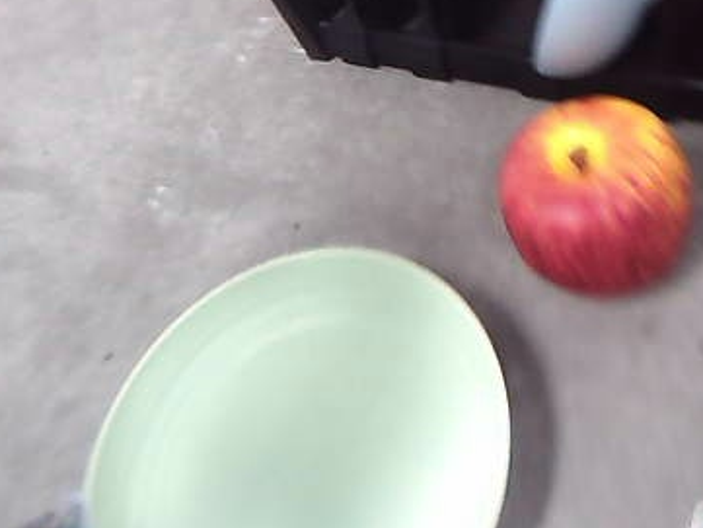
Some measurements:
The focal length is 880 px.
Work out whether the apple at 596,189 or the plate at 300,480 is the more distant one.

plate

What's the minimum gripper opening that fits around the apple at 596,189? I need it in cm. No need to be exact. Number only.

7

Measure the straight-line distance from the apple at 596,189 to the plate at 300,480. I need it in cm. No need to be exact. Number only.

18

